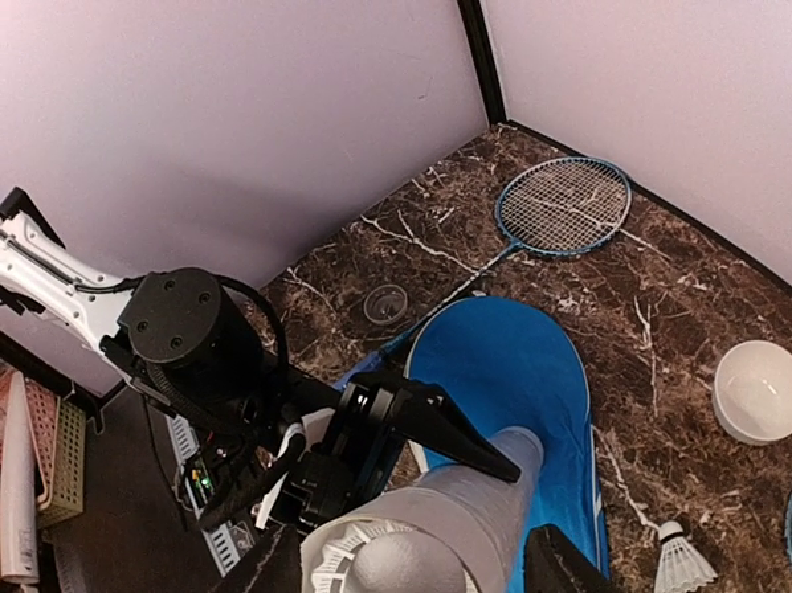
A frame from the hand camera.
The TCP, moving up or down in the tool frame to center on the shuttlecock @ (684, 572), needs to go 27.4 centimeters down.
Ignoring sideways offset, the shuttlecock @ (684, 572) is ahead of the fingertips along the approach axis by 13.4 centimeters.
